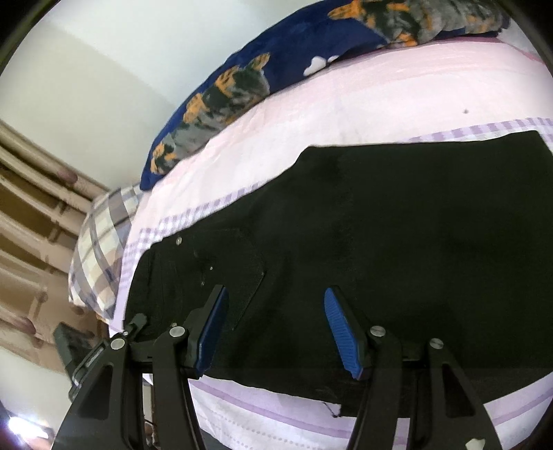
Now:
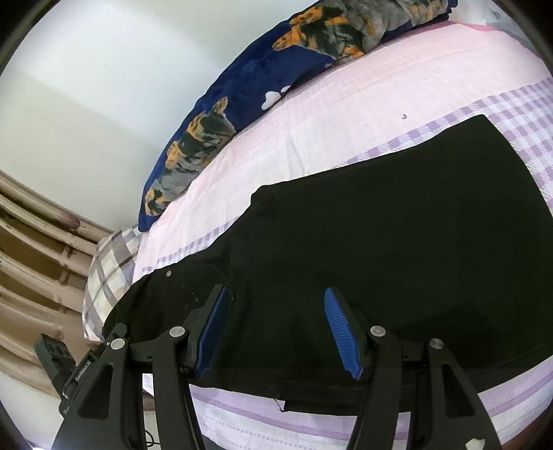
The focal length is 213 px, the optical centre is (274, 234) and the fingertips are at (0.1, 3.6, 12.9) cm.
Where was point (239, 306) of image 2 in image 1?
[271, 282]
